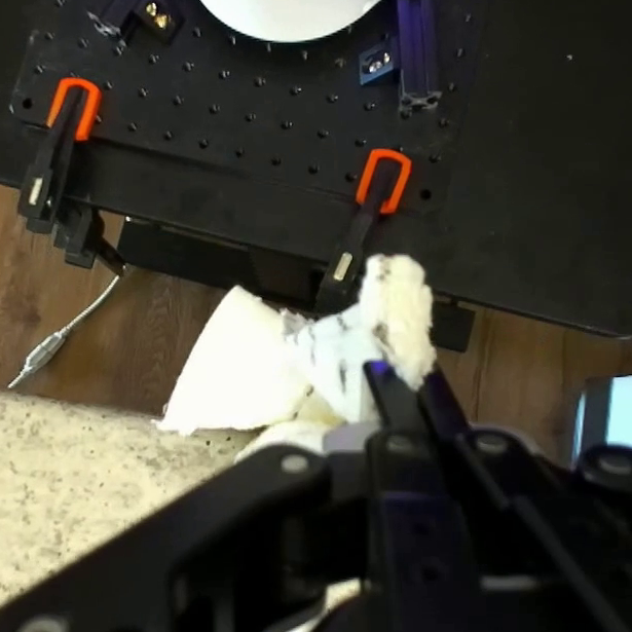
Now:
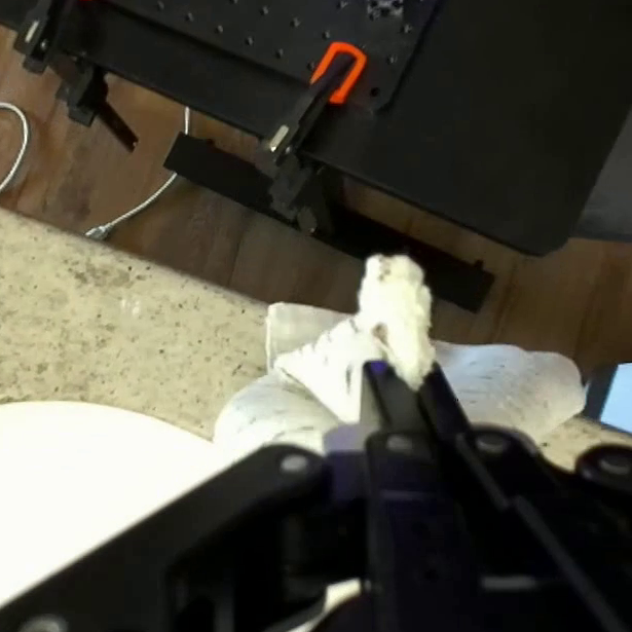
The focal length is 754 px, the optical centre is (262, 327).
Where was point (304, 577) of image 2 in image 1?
on the gripper
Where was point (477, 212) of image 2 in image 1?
[559, 303]
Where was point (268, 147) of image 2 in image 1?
[333, 276]
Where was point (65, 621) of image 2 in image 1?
on the gripper
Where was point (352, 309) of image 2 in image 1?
hidden
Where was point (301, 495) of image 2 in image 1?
on the gripper
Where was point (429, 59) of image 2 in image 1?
[472, 149]
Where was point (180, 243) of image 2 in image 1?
[142, 333]
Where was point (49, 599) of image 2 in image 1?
on the gripper
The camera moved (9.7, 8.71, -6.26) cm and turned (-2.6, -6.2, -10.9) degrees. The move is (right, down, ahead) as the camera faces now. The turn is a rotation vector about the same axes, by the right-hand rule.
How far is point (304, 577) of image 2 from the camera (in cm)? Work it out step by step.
In image 1: it moves with the camera, so can't triangulate
Depth by eye ~ 12.3 cm
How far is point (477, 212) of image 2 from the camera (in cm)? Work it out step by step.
In image 1: (559, 303)
Lens distortion: small
Without the rotation = (559, 303) rotated by (2.6, 6.2, 10.9) degrees = (660, 334)
Shift in x = 660 - 477 = 183 px
Pixels from centre = 660 - 262 = 398 px
Depth = (focal length * move right - pixels from centre * move ahead) / shift = (754 * 9.7 - 398 * (-6.26)) / 183 = (7313.8 - (-2491.48)) / 183 = 9805.28 / 183 = 53.6 cm
